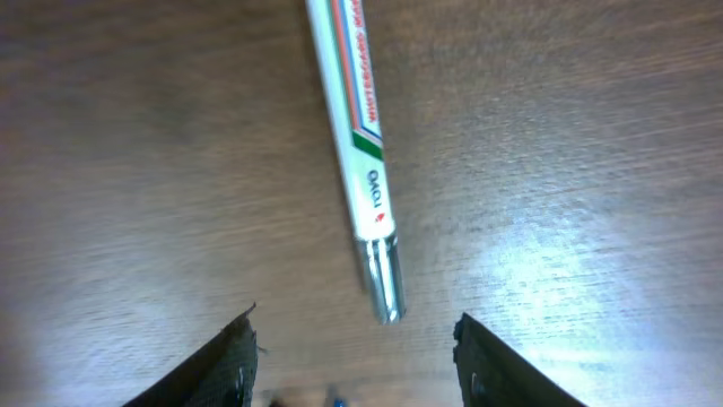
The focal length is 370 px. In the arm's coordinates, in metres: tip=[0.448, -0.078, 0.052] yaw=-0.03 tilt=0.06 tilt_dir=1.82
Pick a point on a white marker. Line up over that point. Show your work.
White marker: pixel (377, 254)
Where the gripper would land: (360, 248)
Offset right in the picture ≈ 0.006 m
Offset up in the picture ≈ -0.002 m
Picture right, in the arm's axes = (cos(yaw), sin(yaw)) = (cos(-0.03), sin(-0.03)) = (1.000, -0.030)
Picture up, in the arm's axes = (-sin(yaw), cos(yaw)) = (0.030, 1.000)
Move = offset right × picture right + offset up × picture up = 0.006 × (1.000, -0.030) + (-0.002) × (0.030, 1.000) = (0.006, -0.002) m
New position = tip + move = (0.448, -0.078) + (0.006, -0.002) = (0.454, -0.080) m
Length of the move = √(0.006² + (-0.002)²) = 0.006 m
Already lined up (within 0.02 m)? 0.006 < 0.02, so yes
